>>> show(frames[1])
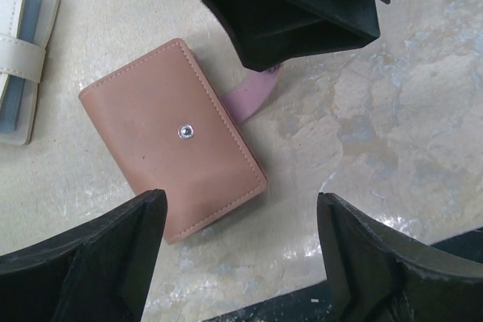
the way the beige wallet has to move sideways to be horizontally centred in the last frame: right.
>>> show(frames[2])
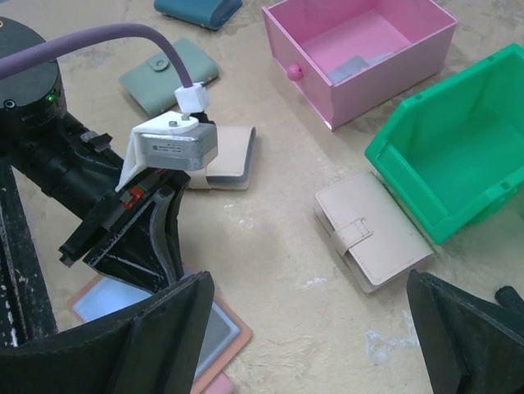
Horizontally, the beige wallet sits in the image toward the right.
